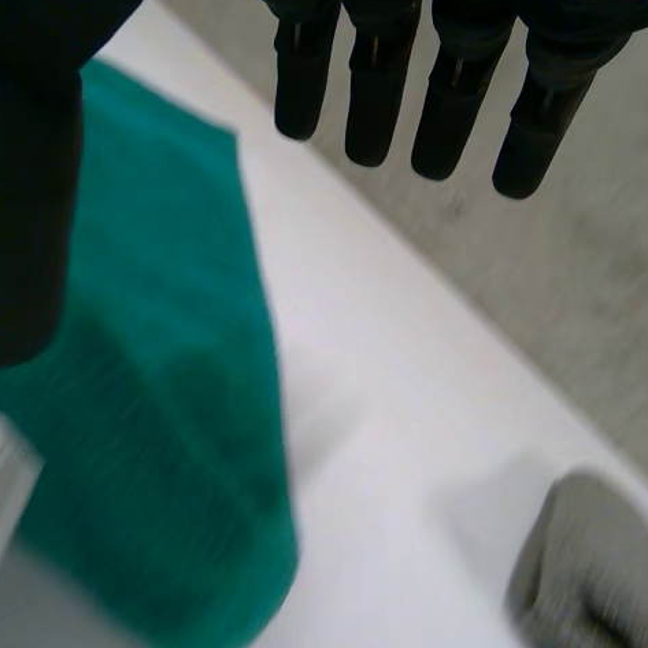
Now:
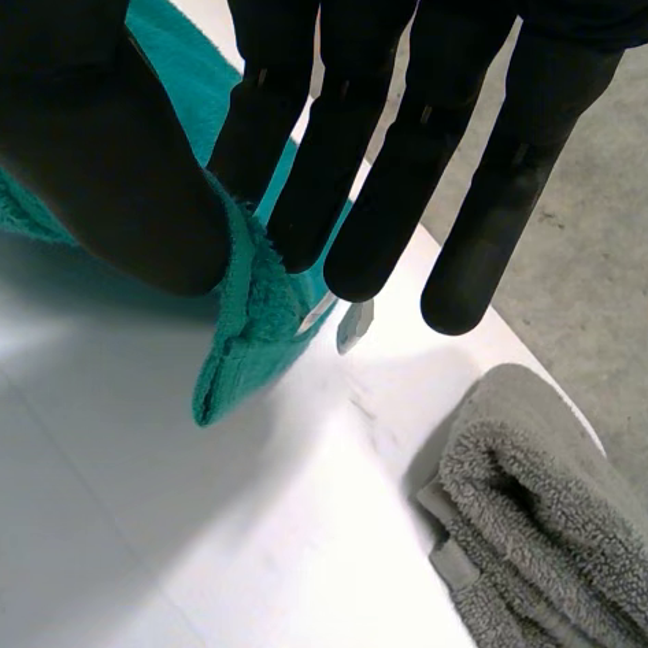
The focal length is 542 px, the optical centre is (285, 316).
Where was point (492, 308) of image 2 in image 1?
[556, 394]
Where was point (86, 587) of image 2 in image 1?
out of view
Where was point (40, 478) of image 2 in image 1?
out of view
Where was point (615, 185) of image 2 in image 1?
out of view
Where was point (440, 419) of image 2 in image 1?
[527, 534]
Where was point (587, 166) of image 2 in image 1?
[635, 263]
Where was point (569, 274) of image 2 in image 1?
[628, 361]
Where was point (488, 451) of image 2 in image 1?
[581, 590]
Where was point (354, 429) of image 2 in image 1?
[459, 562]
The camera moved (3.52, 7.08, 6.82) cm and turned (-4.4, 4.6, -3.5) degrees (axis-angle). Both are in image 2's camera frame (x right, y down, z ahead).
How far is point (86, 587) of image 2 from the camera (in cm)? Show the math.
Same point in image 1: out of view, so can't triangulate
Depth ≈ 14.7 cm
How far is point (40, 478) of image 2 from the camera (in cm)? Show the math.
Same point in image 1: out of view, so can't triangulate
Depth ≈ 15.3 cm
